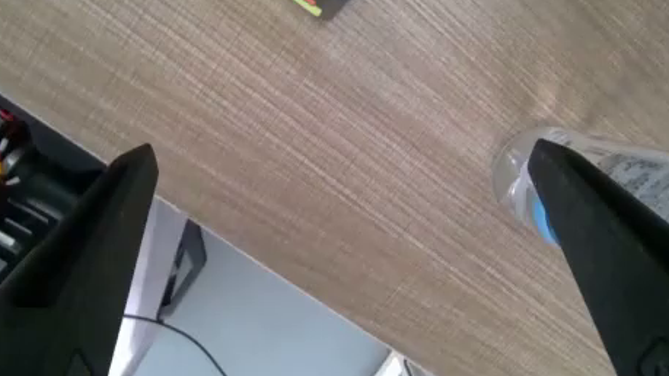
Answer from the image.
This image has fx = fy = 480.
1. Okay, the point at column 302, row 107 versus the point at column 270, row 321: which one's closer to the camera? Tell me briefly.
The point at column 302, row 107 is the nearer one.
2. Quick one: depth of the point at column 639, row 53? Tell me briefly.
It's roughly 10.8 in from the lens.
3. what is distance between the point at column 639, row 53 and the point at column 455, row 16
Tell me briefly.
About 4.2 in.
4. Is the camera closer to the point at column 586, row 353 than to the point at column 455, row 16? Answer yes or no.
no
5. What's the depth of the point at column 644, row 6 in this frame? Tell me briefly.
Depth: 10.5 in.
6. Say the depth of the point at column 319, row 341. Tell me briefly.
Roughly 44.0 in from the viewpoint.
